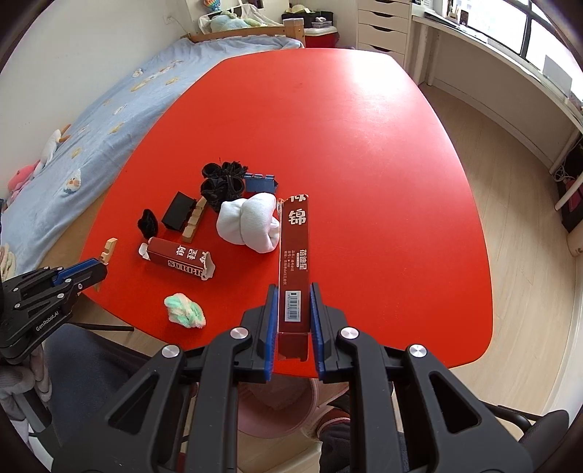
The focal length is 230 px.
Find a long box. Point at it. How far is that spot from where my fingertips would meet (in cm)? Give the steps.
Where the fingertips would meet: at (293, 297), depth ≈ 12.9 cm
Long box: at (294, 262), depth ≈ 12.0 cm
Ahead = object depth − fingertip depth = 12.0 − 12.9 = -0.9 cm
Right of the fingertips ≈ 0.1 cm
Down from the fingertips ≈ -2.2 cm
Straight-line distance = √(ahead² + right² + down²) = √((-0.9)² + 0.1² + (-2.2)²) = 2.4 cm
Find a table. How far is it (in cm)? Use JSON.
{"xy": [364, 145], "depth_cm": 25.1}
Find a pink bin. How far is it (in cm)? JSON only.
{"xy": [280, 407], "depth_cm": 45.6}
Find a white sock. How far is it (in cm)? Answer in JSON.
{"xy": [249, 222], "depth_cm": 17.0}
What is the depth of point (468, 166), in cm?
82.4
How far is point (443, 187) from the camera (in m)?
0.210
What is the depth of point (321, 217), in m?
0.209
